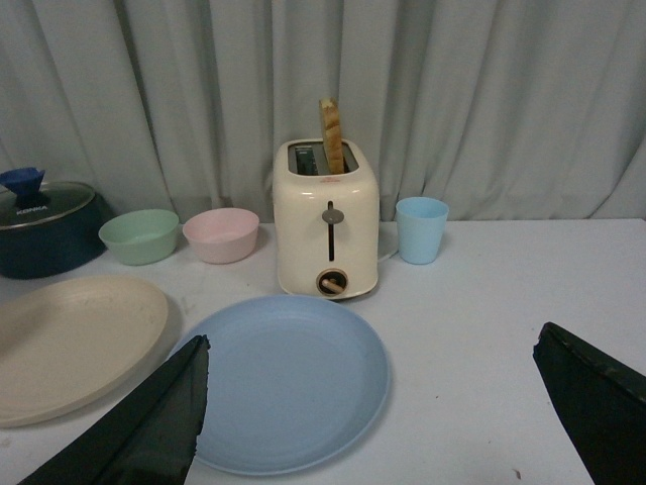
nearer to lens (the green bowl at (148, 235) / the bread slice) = The bread slice
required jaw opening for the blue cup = 64 mm
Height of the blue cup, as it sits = 82 mm
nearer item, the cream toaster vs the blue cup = The cream toaster
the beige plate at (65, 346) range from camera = 470 mm
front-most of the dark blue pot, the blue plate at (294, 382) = The blue plate
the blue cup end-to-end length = 105 mm
